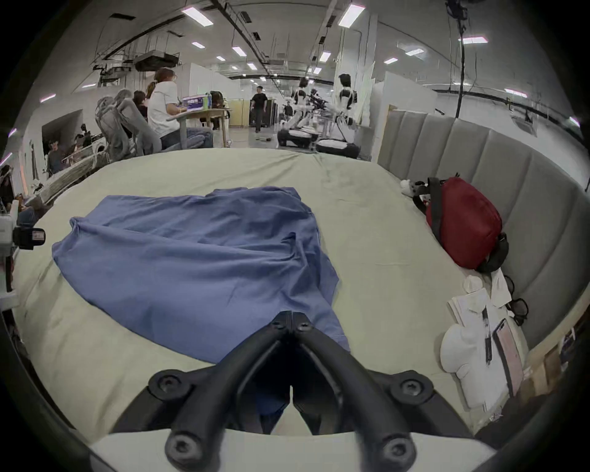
### What depth does the camera see pixel x=373, y=368 at?
~13.8 cm

### How far is pixel x=264, y=296 from where the picture was taken?
~18.4 cm

### How far is pixel x=180, y=112 from where the picture was taken?
~103.4 cm

### whether pixel x=426, y=142 is farther from the viewer than pixel x=281, y=132
(Y/N)
N

### depth from camera for pixel x=147, y=285
~17.5 cm

